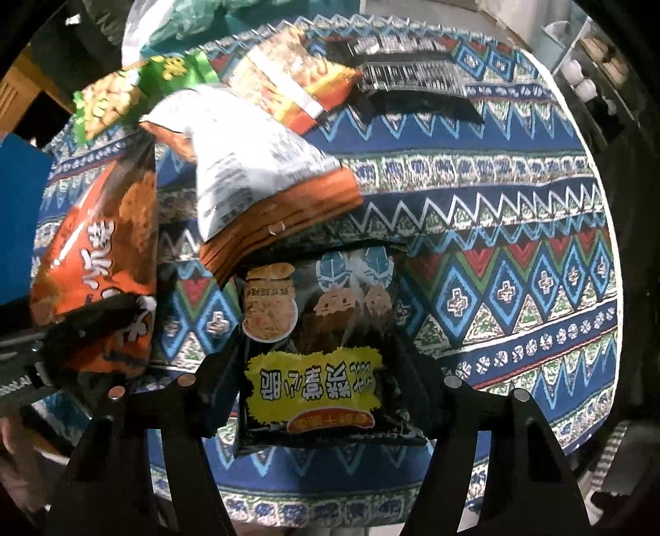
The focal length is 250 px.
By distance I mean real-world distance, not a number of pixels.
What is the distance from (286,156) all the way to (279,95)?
6.7 centimetres

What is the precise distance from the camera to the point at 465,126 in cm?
14.9

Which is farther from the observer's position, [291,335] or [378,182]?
[378,182]

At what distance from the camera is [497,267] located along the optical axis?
131 mm

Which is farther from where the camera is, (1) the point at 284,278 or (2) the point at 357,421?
(1) the point at 284,278

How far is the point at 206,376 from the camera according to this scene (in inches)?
2.96

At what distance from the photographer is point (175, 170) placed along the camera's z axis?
16.6 centimetres

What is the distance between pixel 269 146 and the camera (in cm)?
10.3

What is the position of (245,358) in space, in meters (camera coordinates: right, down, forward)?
(-0.029, 0.036, 0.094)

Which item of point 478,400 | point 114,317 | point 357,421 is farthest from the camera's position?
point 114,317

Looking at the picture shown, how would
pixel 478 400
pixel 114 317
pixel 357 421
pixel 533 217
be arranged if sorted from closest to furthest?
pixel 478 400, pixel 357 421, pixel 114 317, pixel 533 217

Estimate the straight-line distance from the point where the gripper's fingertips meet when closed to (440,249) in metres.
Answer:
0.086

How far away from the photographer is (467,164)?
145 mm

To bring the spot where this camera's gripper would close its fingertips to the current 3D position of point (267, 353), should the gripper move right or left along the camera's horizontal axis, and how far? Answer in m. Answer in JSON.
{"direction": "left", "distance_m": 0.021}

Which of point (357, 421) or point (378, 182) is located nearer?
point (357, 421)

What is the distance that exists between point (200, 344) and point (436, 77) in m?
0.238

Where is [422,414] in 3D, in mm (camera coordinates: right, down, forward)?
(33, 47, 66)

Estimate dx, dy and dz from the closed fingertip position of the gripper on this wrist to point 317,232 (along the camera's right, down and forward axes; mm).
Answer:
(-3, -57, 20)

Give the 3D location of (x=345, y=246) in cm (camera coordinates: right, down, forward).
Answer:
(1.2, -0.9, 11.4)

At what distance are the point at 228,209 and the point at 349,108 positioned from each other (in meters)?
0.127

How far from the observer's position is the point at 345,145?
0.518ft

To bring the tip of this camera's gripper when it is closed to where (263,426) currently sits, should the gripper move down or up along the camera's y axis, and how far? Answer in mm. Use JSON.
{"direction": "down", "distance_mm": 24}

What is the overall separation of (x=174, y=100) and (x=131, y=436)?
0.179m

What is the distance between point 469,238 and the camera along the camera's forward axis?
0.450 ft

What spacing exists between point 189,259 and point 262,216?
0.082 metres

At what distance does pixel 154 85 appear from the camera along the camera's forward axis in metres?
0.131

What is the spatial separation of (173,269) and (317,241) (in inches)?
3.89
